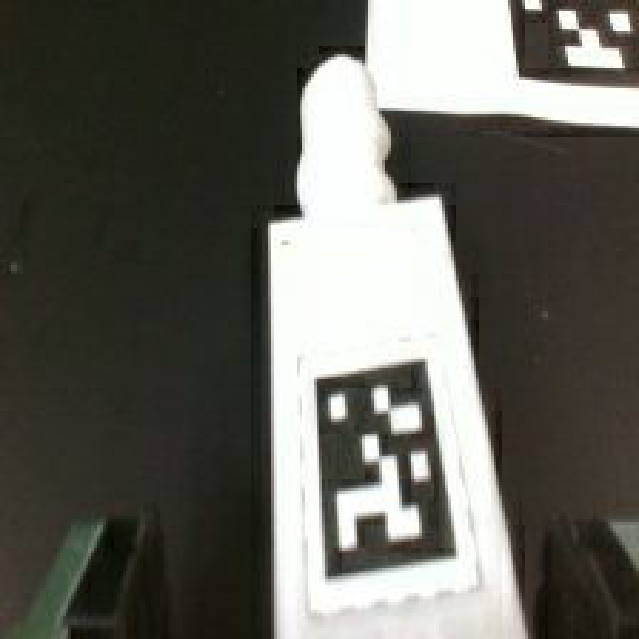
point x=589, y=32 vs point x=571, y=203 depth delta: 2.8 centimetres.
Distance (point x=589, y=32, point x=183, y=472): 16.0 centimetres.
distance from camera to point x=520, y=415: 11.2 centimetres.
point x=183, y=472 camera depth: 11.0 centimetres.
